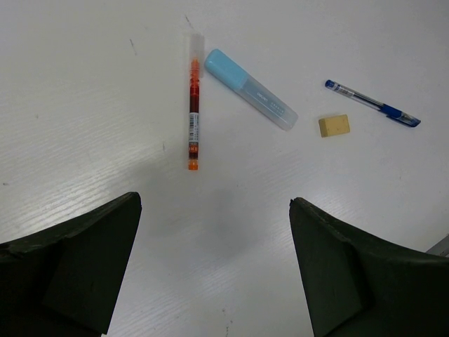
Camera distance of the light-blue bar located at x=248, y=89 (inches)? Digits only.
11.4
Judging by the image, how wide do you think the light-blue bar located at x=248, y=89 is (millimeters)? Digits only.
24
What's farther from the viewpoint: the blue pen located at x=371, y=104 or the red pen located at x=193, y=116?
blue pen
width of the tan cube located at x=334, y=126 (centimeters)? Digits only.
2.1
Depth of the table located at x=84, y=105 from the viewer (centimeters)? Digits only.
25.5
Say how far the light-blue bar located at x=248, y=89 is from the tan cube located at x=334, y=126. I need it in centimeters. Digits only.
11.2
